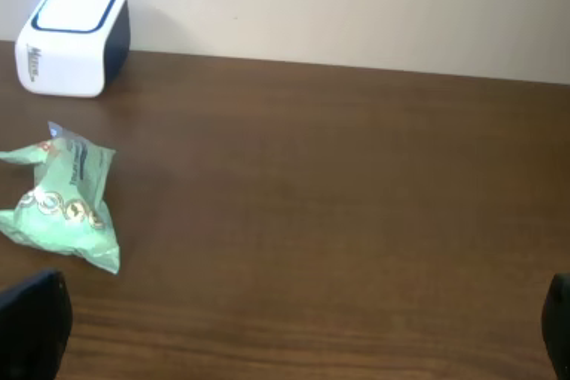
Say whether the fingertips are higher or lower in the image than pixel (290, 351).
Higher
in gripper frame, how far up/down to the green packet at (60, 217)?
Down by 10.8 centimeters
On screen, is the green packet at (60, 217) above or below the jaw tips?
Above
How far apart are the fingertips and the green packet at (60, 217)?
About 25.5 centimeters
